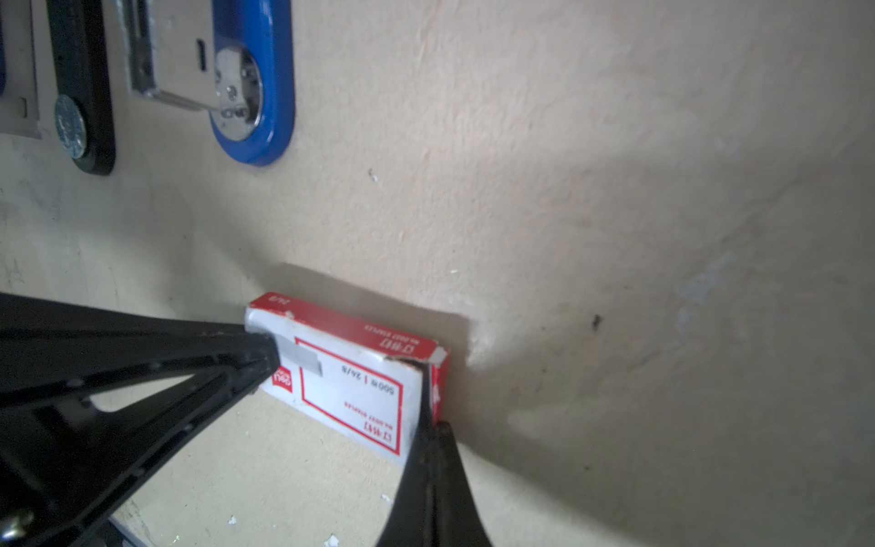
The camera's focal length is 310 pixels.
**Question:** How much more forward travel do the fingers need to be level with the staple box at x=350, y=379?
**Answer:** 1.1 cm

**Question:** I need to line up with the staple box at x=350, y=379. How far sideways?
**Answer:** 2.5 cm to the left

